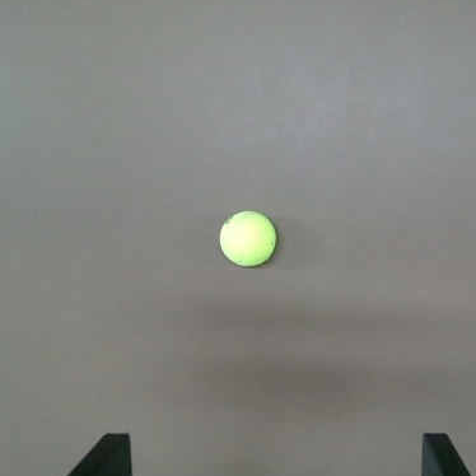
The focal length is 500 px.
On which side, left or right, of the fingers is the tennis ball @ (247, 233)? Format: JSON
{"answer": "left"}

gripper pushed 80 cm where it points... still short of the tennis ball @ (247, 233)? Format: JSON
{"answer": false}

